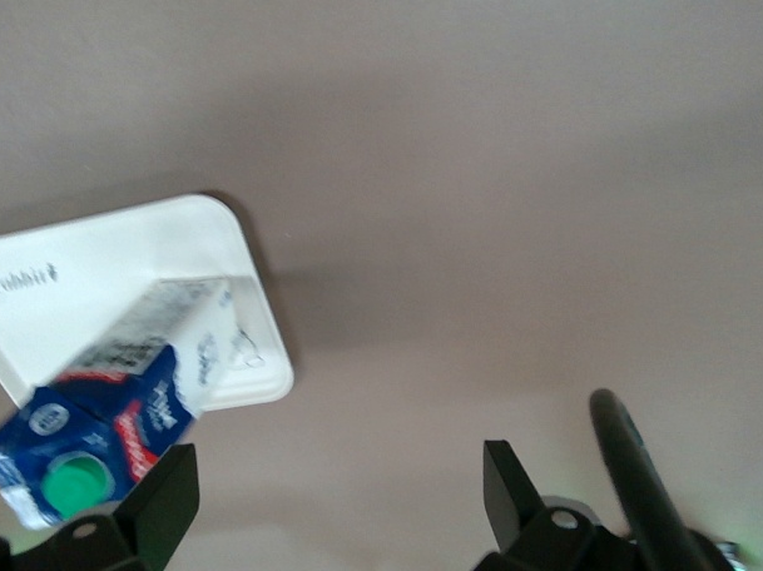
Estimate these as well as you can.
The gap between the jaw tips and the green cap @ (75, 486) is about 0.201 m.
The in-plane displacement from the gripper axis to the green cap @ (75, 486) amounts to 0.157 m to the left and 0.074 m down.
